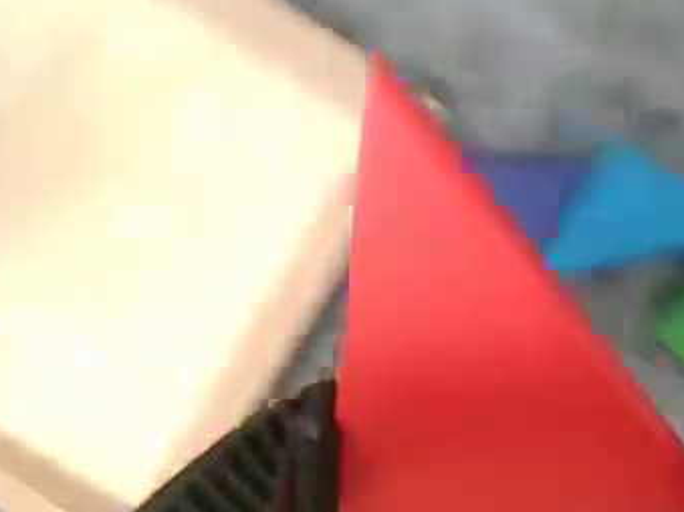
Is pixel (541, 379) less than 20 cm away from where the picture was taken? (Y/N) Y
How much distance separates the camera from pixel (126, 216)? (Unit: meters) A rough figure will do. Estimated at 0.20 m.
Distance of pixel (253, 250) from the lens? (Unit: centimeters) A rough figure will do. Pixel (253, 250) sits about 19 cm away.
